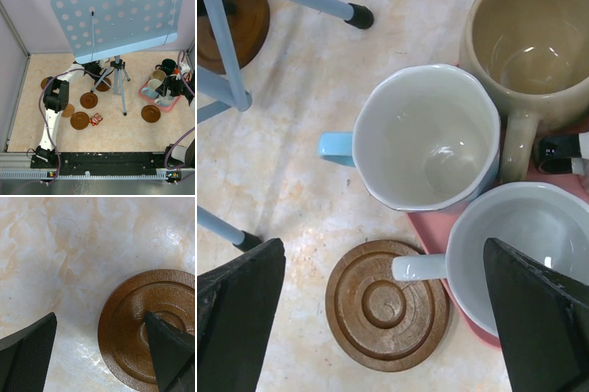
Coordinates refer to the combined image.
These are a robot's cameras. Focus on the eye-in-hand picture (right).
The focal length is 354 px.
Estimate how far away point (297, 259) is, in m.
0.34
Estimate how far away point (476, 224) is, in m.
0.22
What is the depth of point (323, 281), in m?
0.33
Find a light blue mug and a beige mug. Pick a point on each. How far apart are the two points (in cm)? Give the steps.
Light blue mug: at (426, 135), depth ≈ 26.7 cm
Beige mug: at (546, 49), depth ≈ 26.6 cm
Difference in the image plane ≈ 11.2 cm
Depth difference = 26.7 - 26.6 = 0.1 cm
Straight-line distance = √(difference in the image plane² + depth difference²) = √(11.2² + 0.1²) = 11.2 cm
